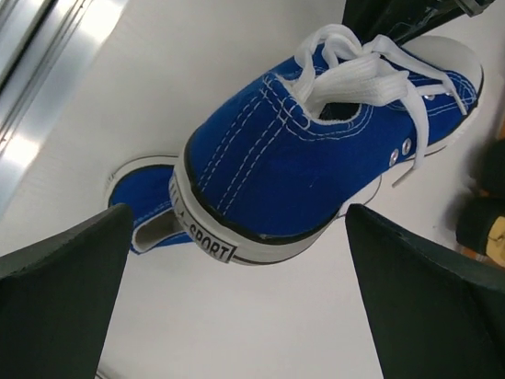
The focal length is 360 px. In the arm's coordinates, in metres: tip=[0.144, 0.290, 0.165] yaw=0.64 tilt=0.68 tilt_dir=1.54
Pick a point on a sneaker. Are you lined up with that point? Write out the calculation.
Sneaker: at (267, 172)
Going straight down, the gripper lands at: (238, 210)
Offset right in the picture ≈ 0.008 m
Offset up in the picture ≈ 0.019 m
Picture right, in the arm's axes = (cos(yaw), sin(yaw)) = (cos(0.64), sin(0.64)) = (0.802, 0.597)
Picture up, in the arm's axes = (-sin(yaw), cos(yaw)) = (-0.597, 0.802)
Move = offset right · picture right + offset up · picture up = 0.008 · (0.802, 0.597) + 0.019 · (-0.597, 0.802) = (-0.005, 0.020) m
Goal = tip + move = (0.144, 0.290) + (-0.005, 0.020) = (0.139, 0.310) m
Length of the move = √((-0.005)² + 0.020²) = 0.021 m
Lined up (within 0.02 m)? 0.021 ≥ 0.02, so no
